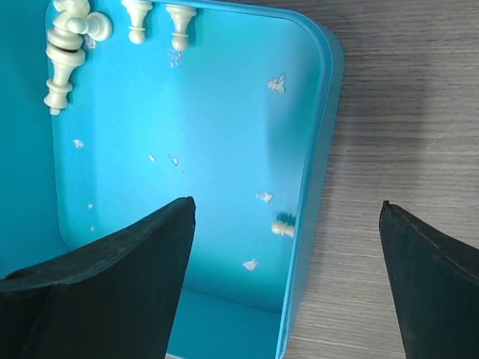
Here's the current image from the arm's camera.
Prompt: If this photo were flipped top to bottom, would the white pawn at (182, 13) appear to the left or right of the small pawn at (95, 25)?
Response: right

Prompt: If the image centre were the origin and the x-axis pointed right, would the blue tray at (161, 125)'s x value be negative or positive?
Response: negative

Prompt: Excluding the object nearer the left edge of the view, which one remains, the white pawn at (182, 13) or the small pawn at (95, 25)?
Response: the white pawn

